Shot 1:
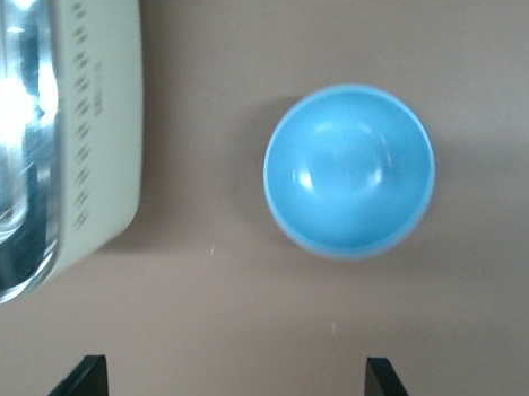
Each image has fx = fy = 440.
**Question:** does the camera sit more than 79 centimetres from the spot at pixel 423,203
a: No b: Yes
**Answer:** a

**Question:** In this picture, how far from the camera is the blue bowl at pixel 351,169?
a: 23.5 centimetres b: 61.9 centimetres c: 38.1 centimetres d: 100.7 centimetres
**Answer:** c

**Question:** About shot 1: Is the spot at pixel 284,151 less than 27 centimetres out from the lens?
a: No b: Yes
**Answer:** a

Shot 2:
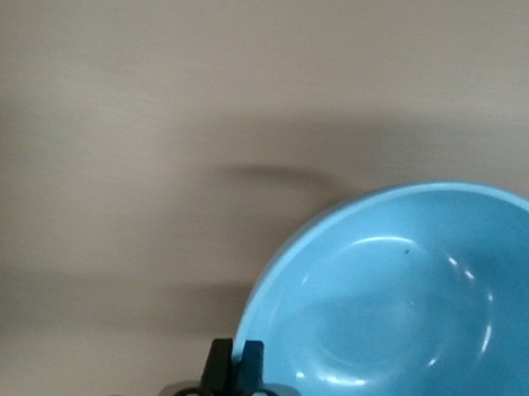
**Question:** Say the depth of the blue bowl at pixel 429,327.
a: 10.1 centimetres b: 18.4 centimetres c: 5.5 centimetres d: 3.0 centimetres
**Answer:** b

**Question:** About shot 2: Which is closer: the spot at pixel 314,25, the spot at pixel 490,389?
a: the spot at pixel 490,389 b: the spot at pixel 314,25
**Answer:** a

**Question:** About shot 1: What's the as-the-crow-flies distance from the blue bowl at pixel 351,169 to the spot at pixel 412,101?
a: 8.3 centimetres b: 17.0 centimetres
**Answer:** a

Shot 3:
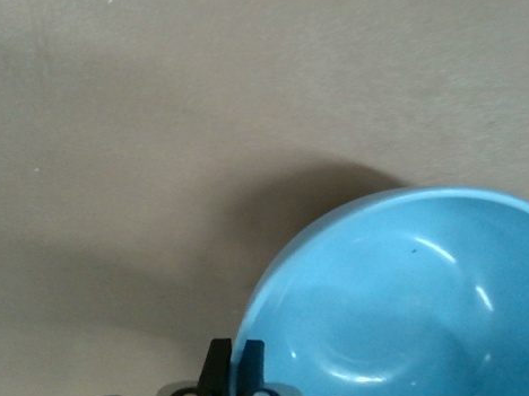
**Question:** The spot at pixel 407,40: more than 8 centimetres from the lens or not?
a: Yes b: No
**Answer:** a

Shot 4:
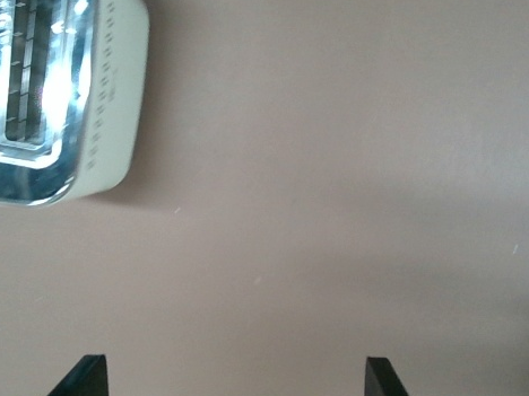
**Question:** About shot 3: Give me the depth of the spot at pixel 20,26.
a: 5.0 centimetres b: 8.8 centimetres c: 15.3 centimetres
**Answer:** c

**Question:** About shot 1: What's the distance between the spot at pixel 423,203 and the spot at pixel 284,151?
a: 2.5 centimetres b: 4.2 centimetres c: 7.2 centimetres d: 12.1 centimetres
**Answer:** d

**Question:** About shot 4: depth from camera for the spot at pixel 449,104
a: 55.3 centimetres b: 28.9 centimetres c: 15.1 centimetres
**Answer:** a

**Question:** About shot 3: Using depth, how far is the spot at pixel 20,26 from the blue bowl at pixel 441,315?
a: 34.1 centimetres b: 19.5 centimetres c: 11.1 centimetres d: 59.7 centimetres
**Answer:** b

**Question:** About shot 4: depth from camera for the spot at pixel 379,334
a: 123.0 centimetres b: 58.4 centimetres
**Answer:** b

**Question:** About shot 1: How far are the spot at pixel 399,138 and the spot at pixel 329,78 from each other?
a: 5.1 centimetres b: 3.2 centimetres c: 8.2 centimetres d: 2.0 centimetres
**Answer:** c

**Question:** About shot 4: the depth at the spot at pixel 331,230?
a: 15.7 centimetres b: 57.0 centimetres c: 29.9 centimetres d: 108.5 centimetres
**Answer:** b

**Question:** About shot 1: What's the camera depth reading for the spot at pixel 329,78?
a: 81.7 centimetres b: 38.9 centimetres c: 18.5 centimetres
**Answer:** b

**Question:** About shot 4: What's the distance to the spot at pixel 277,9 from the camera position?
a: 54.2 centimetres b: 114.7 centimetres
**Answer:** a

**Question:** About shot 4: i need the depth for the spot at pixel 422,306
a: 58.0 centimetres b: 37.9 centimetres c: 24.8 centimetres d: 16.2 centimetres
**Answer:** a

